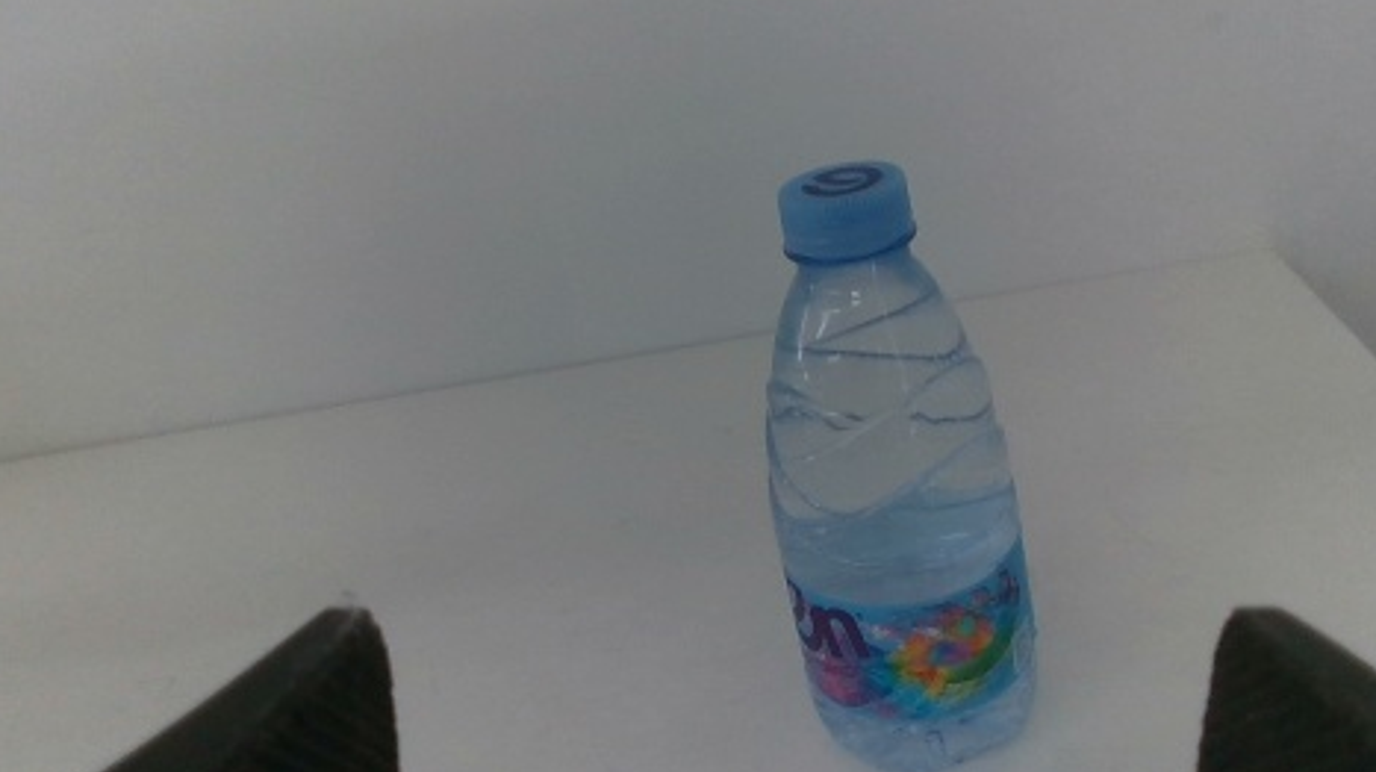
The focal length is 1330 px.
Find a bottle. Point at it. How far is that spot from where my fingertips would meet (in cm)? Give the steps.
Where the fingertips would meet: pixel (802, 706), depth ≈ 11.9 cm
Bottle: pixel (888, 461), depth ≈ 33.1 cm
Forward = object depth - fingertip depth = 33.1 - 11.9 = 21.2 cm
Right of the fingertips ≈ 3.3 cm
Down from the fingertips ≈ -0.4 cm
Total distance = √(forward² + right² + down²) = √(21.2² + 3.3² + (-0.4)²) = 21.5 cm
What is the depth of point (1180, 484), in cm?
47.4
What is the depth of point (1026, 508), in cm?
47.7
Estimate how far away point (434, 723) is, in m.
0.43
